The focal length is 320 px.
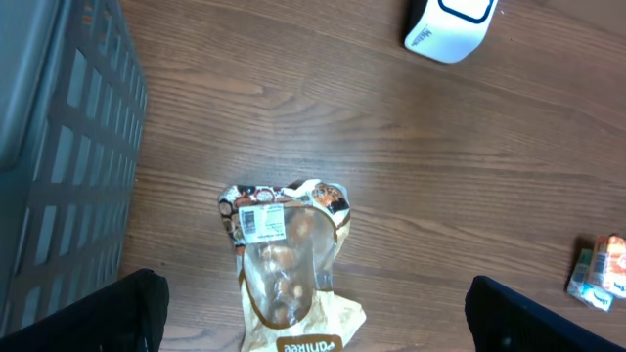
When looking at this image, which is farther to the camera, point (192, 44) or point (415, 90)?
point (415, 90)

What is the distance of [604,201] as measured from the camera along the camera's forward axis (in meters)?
0.510

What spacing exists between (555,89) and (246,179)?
50.0 centimetres

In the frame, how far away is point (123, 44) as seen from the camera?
0.213m

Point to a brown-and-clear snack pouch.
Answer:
(289,269)

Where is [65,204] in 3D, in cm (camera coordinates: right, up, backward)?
(-12.2, -1.4, -15.3)

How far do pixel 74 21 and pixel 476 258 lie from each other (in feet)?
1.590

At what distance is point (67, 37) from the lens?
129 mm

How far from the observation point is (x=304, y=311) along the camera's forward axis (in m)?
0.376

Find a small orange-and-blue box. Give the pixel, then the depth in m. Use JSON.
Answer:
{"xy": [598, 274], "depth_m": 0.449}

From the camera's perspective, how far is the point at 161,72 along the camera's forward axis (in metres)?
0.355

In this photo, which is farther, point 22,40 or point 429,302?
point 429,302

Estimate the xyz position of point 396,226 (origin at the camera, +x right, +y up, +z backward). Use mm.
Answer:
(106, -64, -414)

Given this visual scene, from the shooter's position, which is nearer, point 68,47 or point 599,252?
point 68,47

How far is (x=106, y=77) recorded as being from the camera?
185 millimetres

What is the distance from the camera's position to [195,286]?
34.8 cm

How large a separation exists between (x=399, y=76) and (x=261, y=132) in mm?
204

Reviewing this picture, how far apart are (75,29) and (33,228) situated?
0.085m

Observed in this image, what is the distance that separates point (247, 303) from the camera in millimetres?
360
